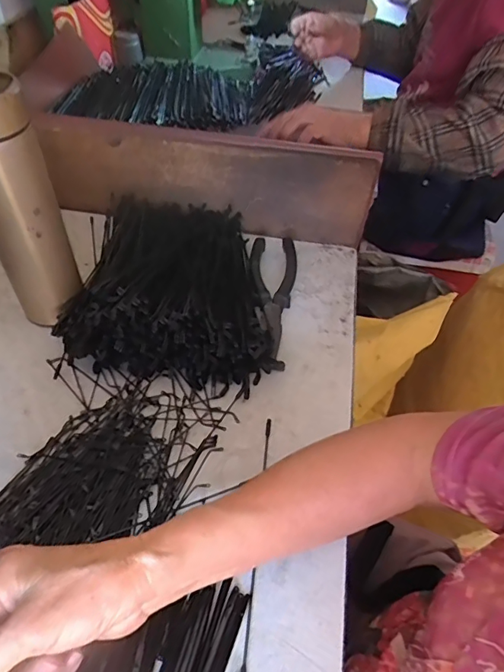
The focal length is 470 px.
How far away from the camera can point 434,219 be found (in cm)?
94.4

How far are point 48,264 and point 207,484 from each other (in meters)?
0.249

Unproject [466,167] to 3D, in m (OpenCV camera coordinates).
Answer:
(0.324, -0.254, 0.706)

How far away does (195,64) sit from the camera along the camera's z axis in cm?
85.7

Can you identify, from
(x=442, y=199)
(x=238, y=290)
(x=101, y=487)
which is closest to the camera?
(x=101, y=487)

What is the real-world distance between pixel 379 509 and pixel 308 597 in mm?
83

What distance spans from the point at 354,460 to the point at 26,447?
0.881 feet

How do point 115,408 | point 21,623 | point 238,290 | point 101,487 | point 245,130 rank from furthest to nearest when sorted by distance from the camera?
point 245,130 → point 238,290 → point 115,408 → point 101,487 → point 21,623

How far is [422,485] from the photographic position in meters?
0.314

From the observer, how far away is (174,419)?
16.15 inches

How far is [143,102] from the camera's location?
75.9 cm

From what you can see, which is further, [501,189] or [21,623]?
[501,189]

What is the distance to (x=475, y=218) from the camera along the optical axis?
964 millimetres

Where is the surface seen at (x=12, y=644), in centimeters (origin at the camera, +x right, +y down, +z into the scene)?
(-11.4, 14.7, 22.3)

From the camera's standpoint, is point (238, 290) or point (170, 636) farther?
point (238, 290)

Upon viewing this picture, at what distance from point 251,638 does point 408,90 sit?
942 millimetres

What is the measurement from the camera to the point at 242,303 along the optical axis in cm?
48.0

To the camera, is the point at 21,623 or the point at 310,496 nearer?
the point at 21,623

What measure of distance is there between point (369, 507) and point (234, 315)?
0.220 m

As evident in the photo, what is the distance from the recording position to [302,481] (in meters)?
0.304

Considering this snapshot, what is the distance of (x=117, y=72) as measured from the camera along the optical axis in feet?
2.623

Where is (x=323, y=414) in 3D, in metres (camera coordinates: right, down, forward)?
(0.065, 0.071, 0.424)

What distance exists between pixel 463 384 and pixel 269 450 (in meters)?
0.513
